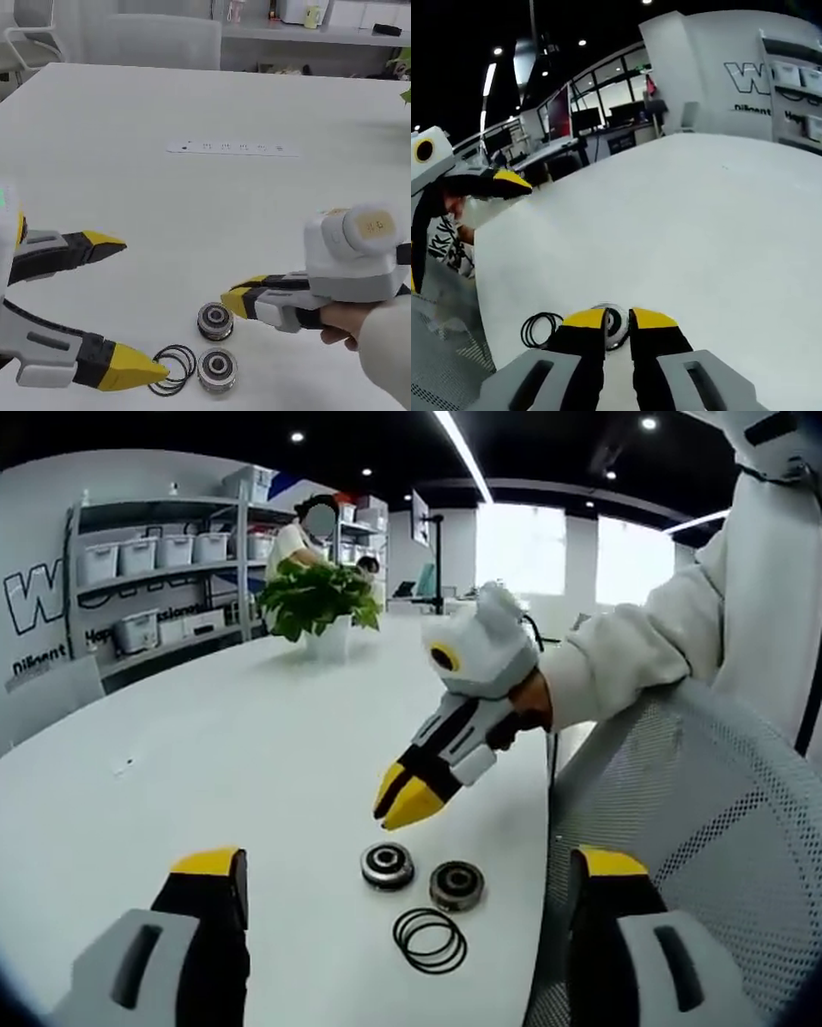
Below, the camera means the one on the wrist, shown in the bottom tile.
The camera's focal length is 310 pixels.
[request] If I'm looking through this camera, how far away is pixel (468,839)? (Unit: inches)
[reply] Approximately 11.0 inches.
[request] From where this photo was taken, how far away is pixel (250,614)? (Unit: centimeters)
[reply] 229.0 centimeters or so.
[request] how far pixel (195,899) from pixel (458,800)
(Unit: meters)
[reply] Roughly 0.297 meters in a straight line.
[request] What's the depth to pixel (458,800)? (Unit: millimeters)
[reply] Approximately 336 millimeters.
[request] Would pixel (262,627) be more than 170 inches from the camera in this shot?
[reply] nope
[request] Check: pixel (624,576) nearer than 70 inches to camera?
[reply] nope
